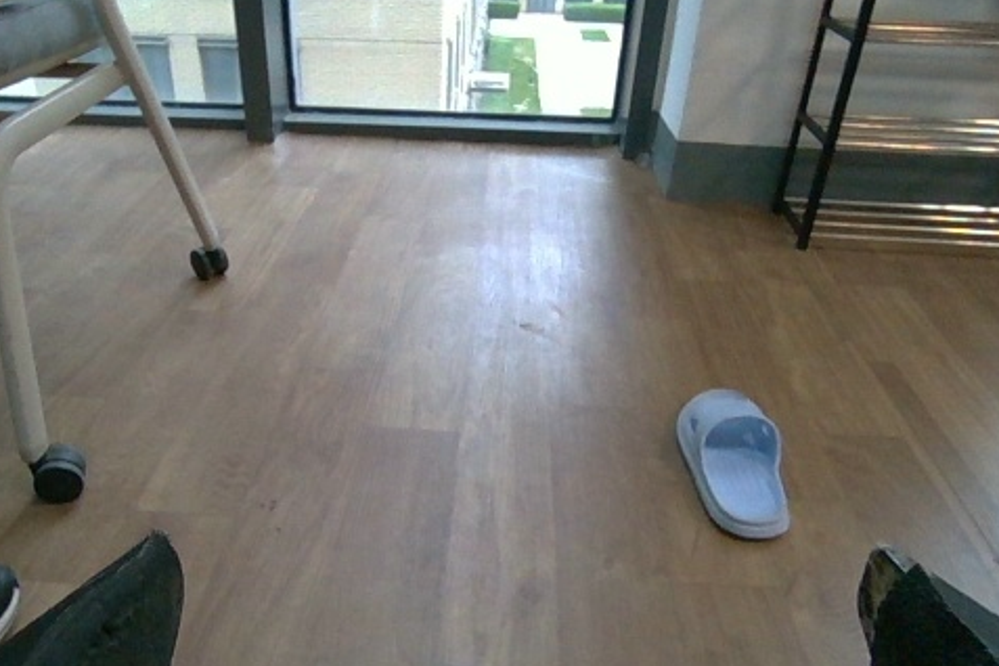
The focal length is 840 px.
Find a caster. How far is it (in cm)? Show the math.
Position in the image: (59, 472)
Edge pixels: (57, 445), (57, 503)
Span in pixels = 503 - 445 = 58 px
Physical span ≈ 5.9 cm
Distance = focal length × physical span / span in pixels = 840 × 5.9 / 58 = 85.4 cm
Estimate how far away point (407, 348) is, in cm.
112.5
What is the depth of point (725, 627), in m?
0.723
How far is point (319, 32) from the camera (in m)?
2.058
